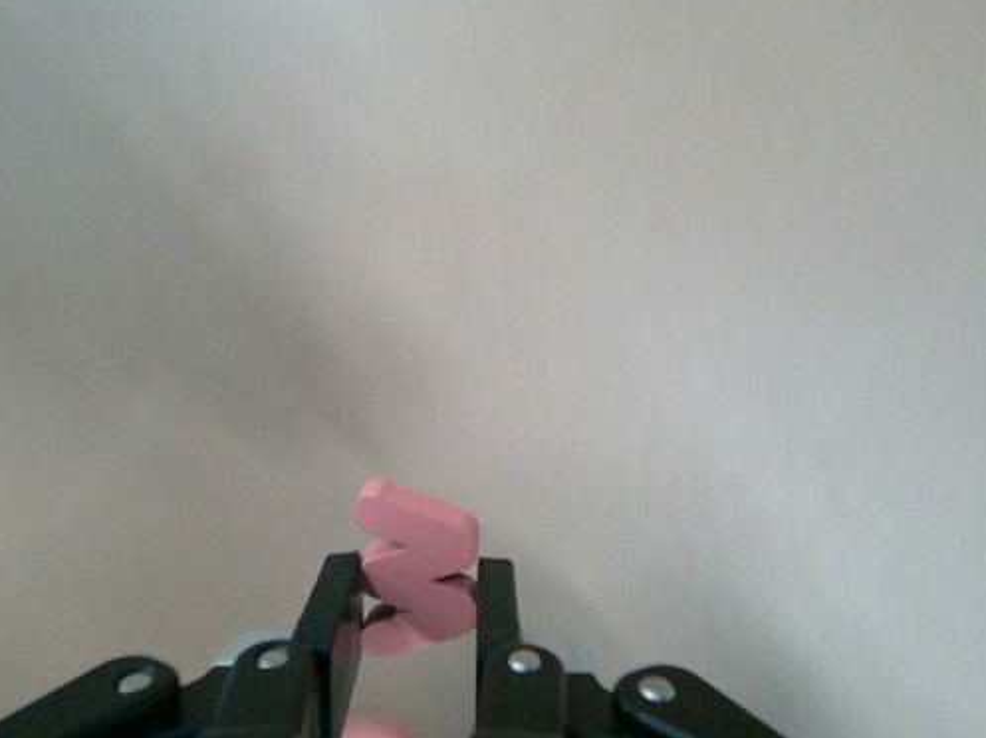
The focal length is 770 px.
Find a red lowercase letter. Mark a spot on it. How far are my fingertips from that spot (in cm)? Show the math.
Where the fingertips would meet: pixel (418, 626), depth ~ 16.4 cm
Red lowercase letter: pixel (415, 562), depth ~ 14.5 cm
Ahead = object depth - fingertip depth = 14.5 - 16.4 = -1.9 cm
Right of the fingertips ~ 0.1 cm
Down from the fingertips ~ -1.9 cm
Distance = sqrt(ahead**2 + right**2 + down**2) = sqrt((-1.9)**2 + 0.1**2 + (-1.9)**2) = 2.7 cm
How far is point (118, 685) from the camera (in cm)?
10.8
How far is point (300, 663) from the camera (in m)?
0.117
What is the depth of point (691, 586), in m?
0.243
